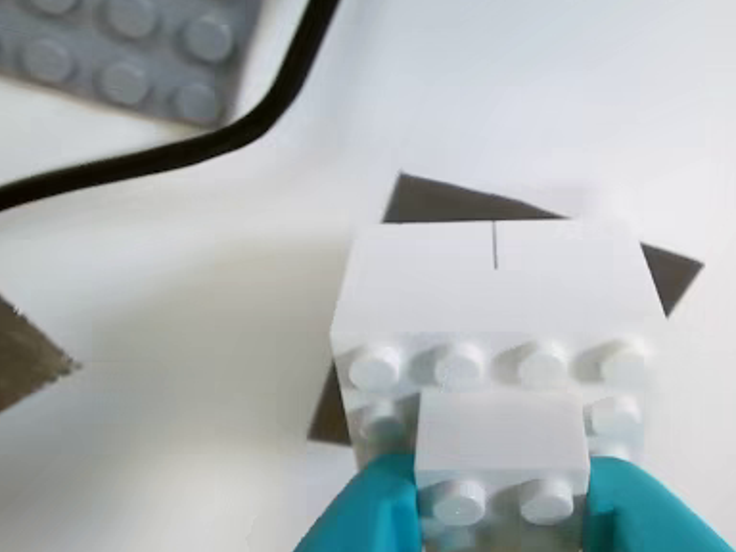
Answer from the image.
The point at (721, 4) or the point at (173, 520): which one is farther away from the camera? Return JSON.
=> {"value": "point at (173, 520)"}
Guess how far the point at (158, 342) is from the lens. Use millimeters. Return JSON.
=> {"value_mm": 115}
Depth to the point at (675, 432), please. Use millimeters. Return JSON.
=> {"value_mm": 131}
